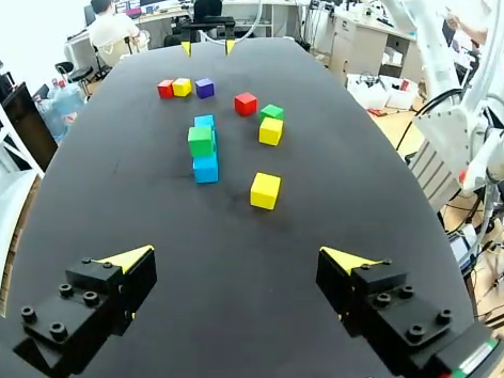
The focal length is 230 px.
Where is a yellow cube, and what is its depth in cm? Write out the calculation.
Pixel: (264, 190)
Opposite edges: (260, 207), (268, 175)
Apparent size = √((268 − 260)² + (207 − 175)²) = 33 px
Physical size ≈ 4.1 cm
Depth = focal length × physical size / apparent size = 230 × 4.1 / 33 = 28.6 cm
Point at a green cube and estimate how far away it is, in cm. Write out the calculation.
Pixel: (200, 137)
Opposite edges: (201, 126), (201, 156)
Apparent size = 156 − 126 = 30 px
Physical size ≈ 4.1 cm
Depth = focal length × physical size / apparent size = 230 × 4.1 / 30 = 31.4 cm
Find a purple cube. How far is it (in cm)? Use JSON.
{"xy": [205, 85], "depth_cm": 44.8}
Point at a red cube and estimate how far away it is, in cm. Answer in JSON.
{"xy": [245, 101], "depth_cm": 39.7}
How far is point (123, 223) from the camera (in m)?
0.269
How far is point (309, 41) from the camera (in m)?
2.323
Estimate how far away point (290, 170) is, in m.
0.322
